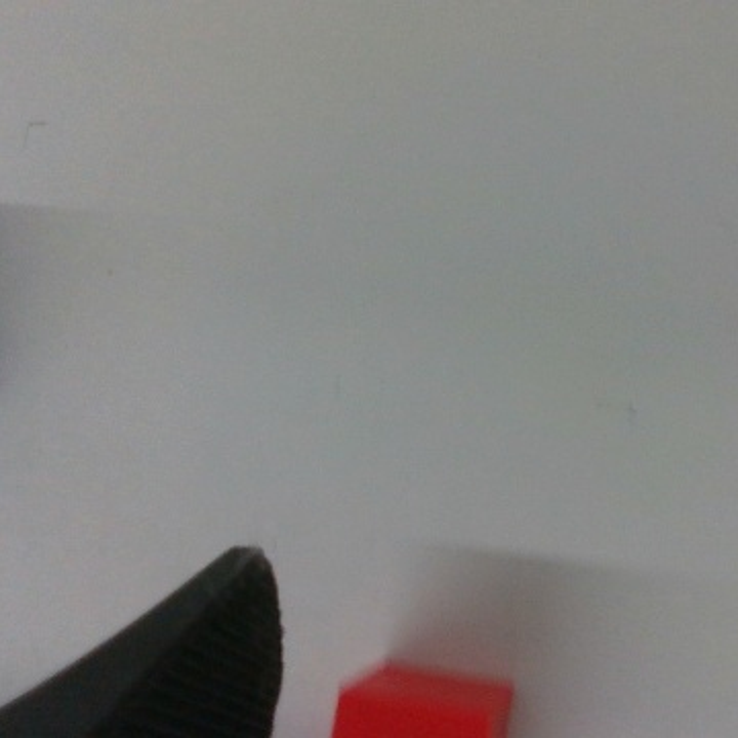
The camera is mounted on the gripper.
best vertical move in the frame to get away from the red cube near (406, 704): up
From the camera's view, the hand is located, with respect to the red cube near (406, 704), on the right.
